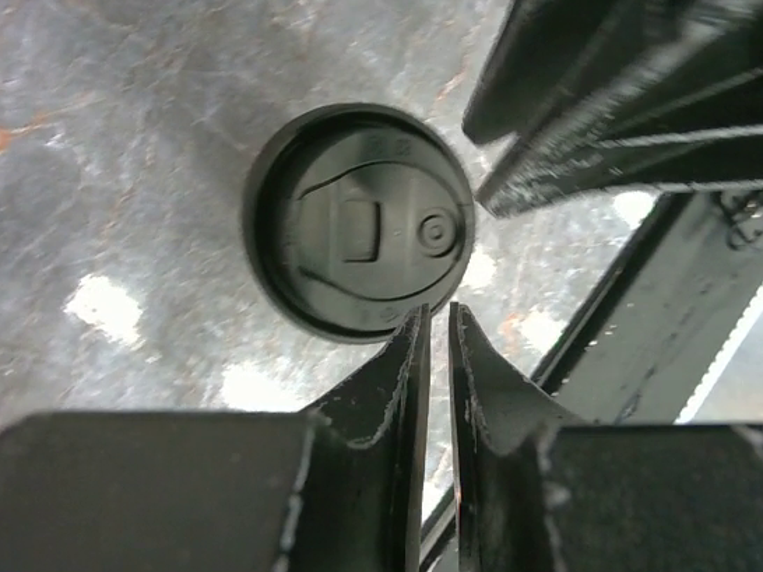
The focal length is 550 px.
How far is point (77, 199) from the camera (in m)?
0.238
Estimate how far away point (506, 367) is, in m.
0.100
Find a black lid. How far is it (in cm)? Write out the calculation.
Position in the image: (359, 207)
Endpoints: (257, 276), (457, 161)
Apparent size = sqrt((457 - 257)^2 + (276 - 161)^2) = 231 px
Real size: about 8.1 cm
Depth = focal length * real size / apparent size = 550 * 8.1 / 231 = 19.3 cm
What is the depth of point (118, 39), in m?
0.237
